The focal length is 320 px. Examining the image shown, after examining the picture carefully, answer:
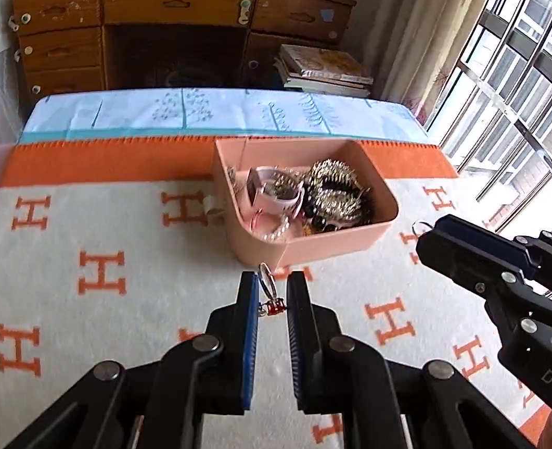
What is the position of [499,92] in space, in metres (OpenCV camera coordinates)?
(0.636, -0.355, 0.685)

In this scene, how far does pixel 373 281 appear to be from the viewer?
1.047ft

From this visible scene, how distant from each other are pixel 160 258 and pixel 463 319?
33.2 centimetres

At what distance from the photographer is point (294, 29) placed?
93.9 cm

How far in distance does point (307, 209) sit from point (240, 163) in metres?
0.09

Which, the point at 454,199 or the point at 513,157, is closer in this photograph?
the point at 454,199

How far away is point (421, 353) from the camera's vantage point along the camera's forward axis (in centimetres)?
27.9

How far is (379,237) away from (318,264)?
0.07 m

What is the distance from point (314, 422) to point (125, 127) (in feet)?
1.30

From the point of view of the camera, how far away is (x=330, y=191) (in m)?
0.37

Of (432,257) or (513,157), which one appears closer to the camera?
(432,257)

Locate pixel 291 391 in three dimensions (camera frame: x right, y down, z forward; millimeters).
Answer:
(13, 137, 238)

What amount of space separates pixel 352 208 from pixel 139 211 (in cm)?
23.0

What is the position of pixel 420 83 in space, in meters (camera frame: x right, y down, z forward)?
(0.373, -0.353, 0.699)

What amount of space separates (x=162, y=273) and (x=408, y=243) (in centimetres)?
27.4

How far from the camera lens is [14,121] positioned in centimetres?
93.6

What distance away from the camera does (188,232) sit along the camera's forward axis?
0.31m

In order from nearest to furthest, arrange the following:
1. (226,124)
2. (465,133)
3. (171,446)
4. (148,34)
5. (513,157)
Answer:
1. (171,446)
2. (226,124)
3. (513,157)
4. (465,133)
5. (148,34)

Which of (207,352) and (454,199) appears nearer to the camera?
(207,352)

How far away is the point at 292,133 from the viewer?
1.420 ft

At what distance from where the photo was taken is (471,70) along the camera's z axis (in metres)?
0.75

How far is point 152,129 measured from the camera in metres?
0.38

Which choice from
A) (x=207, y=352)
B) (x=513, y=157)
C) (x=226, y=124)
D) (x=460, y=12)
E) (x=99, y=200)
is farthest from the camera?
(x=513, y=157)
